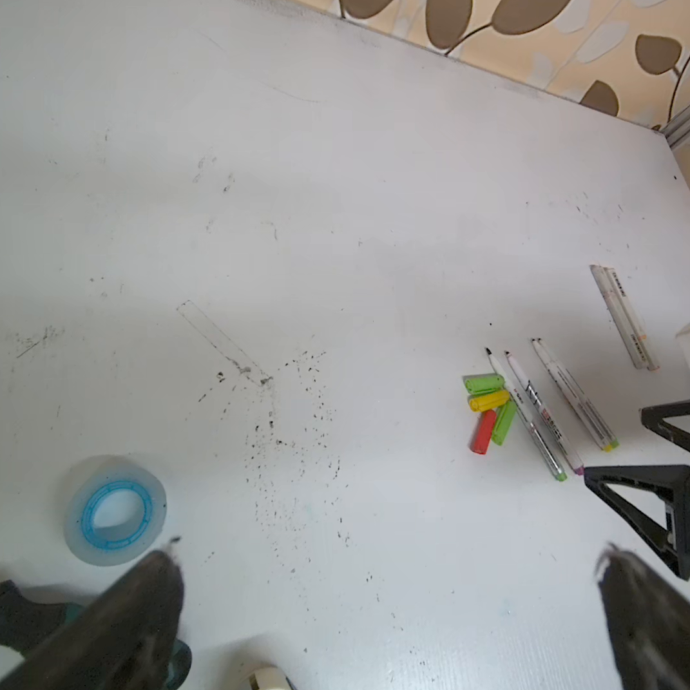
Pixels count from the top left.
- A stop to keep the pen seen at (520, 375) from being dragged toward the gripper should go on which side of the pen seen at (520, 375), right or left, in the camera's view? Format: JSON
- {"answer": "left"}
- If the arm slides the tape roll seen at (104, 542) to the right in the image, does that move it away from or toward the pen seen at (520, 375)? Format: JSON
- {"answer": "toward"}
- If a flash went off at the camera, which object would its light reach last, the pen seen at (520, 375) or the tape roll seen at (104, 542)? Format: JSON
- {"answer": "the pen"}
